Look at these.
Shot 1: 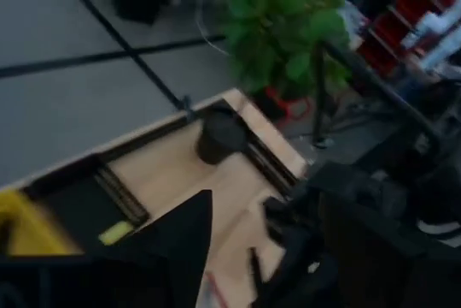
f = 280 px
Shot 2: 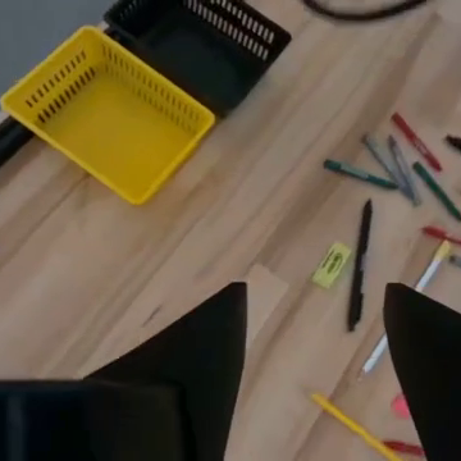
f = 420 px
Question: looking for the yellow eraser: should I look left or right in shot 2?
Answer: Right.

